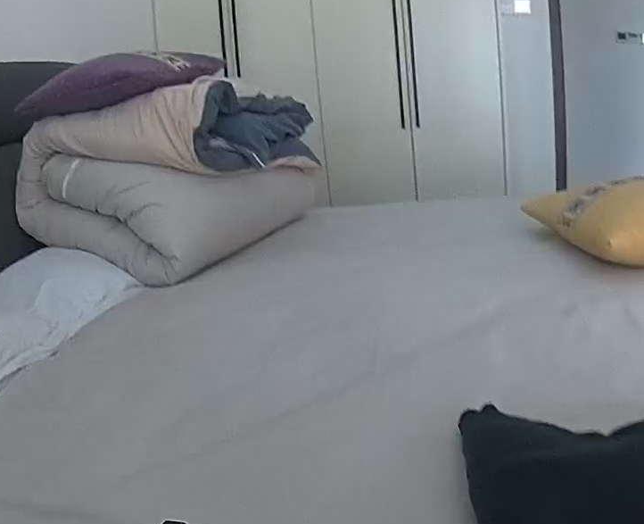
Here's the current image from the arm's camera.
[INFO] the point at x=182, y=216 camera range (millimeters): 1193
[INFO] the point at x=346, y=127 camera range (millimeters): 2514
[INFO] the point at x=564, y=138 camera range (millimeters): 2897
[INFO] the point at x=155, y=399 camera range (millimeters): 710
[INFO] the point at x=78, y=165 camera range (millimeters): 1277
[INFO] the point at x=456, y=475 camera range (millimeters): 471
